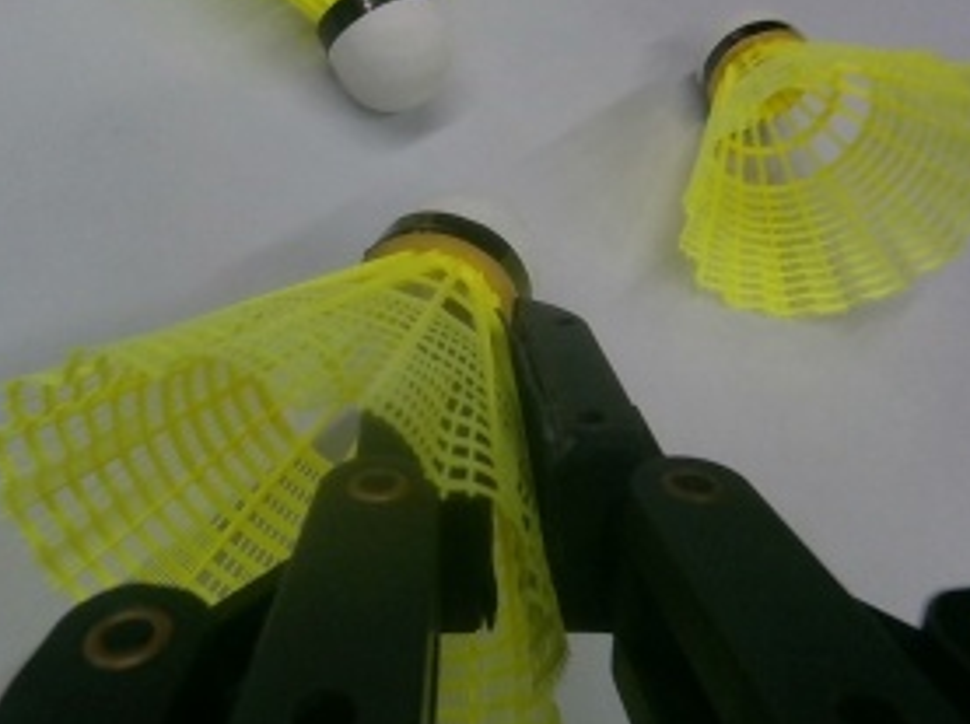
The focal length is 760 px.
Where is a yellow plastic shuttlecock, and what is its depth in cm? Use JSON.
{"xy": [859, 159], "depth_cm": 18.0}
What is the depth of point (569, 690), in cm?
12.6
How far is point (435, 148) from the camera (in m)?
0.178
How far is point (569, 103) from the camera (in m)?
0.197
